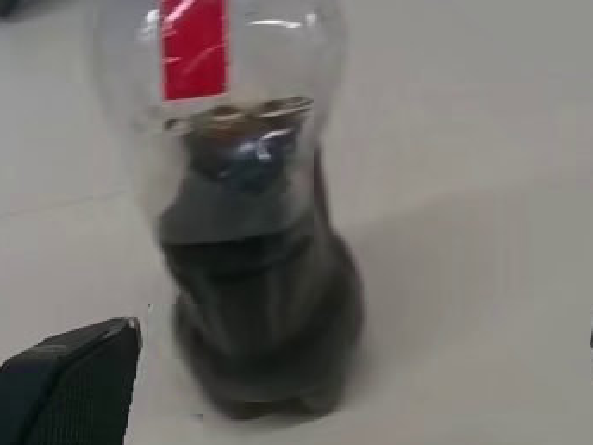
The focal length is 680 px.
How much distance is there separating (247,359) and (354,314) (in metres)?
0.04

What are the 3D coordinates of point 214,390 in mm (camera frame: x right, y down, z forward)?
(-24, 50, 198)

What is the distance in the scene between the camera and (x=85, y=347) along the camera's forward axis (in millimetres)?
82

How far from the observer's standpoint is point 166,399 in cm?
20.7

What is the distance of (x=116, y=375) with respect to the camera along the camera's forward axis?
0.09 metres

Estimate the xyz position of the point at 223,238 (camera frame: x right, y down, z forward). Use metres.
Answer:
(-0.017, 0.004, 0.157)

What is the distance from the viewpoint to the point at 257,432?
7.68 inches

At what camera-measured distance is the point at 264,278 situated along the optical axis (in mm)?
167

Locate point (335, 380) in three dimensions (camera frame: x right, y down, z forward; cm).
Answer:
(1.2, 4.8, 20.3)

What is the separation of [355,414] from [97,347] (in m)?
0.13

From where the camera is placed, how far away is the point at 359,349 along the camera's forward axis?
0.22 meters

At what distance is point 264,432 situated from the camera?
19.5cm

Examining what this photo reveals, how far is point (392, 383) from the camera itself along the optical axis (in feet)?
0.67

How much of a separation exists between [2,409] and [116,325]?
0.03m

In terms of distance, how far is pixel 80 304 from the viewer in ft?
0.81
